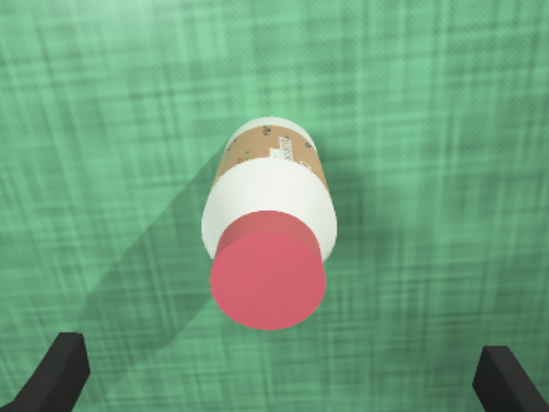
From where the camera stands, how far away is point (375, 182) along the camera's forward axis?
20.2cm

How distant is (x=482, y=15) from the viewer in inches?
6.78

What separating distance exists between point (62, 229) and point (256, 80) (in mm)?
122

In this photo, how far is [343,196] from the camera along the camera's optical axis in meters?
0.205

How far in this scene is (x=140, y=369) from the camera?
25.1 cm

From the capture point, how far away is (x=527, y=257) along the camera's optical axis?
219 mm

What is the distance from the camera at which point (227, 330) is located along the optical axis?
23.9 centimetres

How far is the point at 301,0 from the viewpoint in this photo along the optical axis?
169 millimetres

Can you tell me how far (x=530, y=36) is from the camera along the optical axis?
0.577 ft

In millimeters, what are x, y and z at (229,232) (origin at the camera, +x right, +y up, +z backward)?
(-12, -7, -115)

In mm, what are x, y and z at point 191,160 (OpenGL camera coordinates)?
(-38, 21, -197)
